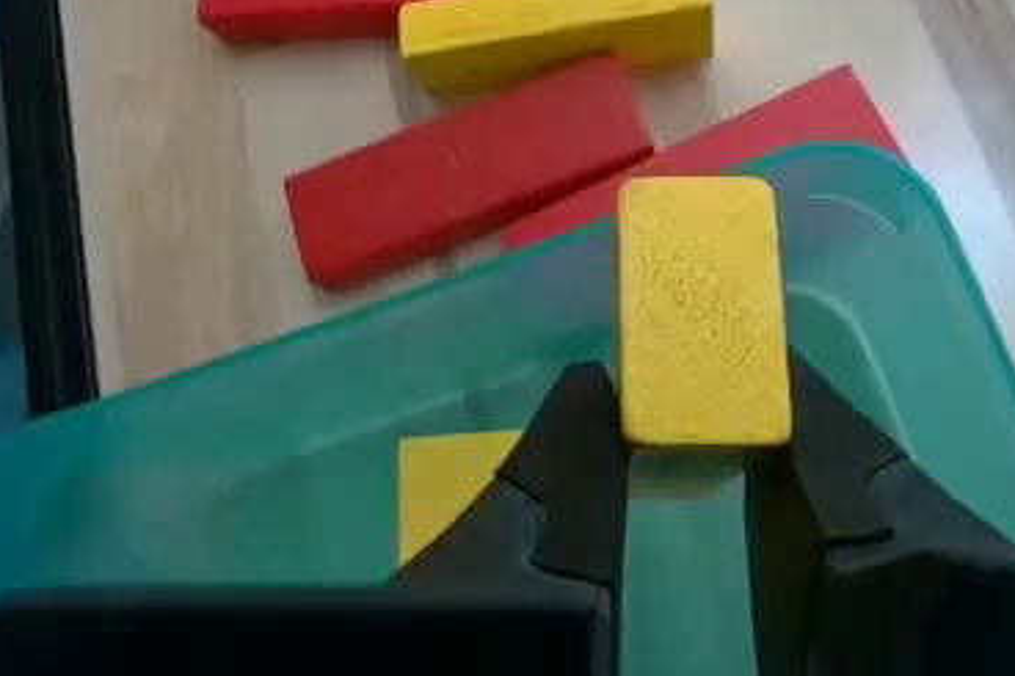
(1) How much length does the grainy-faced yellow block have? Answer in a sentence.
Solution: My estimate is 0.026 m.
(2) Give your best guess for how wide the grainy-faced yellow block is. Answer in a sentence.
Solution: It's about 0.016 m across.
